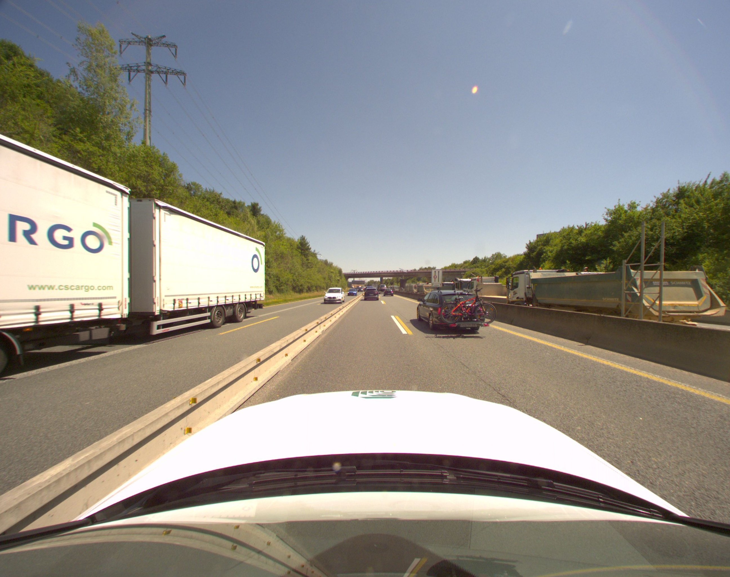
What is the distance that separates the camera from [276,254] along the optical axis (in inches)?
1855

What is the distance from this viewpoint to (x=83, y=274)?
5655 millimetres

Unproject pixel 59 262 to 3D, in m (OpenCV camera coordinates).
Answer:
(-5.96, -0.46, 5.24)

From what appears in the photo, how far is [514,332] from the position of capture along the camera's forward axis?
9.05 metres

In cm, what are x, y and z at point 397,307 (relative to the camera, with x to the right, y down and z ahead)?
(211, 158, 2111)

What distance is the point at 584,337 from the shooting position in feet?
24.9

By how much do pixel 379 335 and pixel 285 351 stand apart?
12.1 ft

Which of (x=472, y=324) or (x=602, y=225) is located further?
(x=602, y=225)

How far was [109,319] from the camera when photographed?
693 centimetres

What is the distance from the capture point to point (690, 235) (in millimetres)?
29288

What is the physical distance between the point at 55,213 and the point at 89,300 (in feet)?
6.04

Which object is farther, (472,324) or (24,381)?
(472,324)

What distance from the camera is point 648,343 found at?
19.5 ft

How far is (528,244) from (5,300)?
243 feet

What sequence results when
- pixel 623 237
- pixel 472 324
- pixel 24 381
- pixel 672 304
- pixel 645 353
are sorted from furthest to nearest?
pixel 623 237
pixel 672 304
pixel 472 324
pixel 645 353
pixel 24 381

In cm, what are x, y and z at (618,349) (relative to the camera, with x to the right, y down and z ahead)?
(588, 147, 648)

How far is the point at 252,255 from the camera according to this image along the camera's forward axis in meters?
13.7

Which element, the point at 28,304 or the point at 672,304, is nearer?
the point at 28,304

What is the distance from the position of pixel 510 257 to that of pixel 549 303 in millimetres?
71411

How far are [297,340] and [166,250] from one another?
556cm

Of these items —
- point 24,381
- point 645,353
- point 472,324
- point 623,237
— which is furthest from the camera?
point 623,237

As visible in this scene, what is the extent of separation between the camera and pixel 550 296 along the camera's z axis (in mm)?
13367

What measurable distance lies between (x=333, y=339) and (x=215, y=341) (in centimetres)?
338
